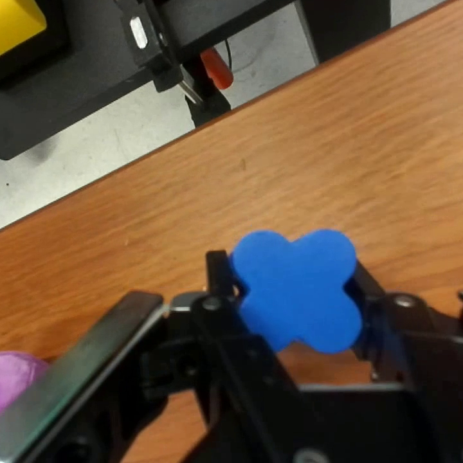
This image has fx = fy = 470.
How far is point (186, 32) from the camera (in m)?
0.295
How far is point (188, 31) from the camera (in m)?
0.295
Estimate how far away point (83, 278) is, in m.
0.245
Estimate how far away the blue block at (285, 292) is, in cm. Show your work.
True size ≈ 3.0 cm
Edges: (243, 296), (344, 288)
Size in the image = √((344 − 243)² + (296 − 288)²) = 101 px
Distance from the camera = focal length × true size / size in the image = 470 × 3.0 / 101 = 14.0 cm
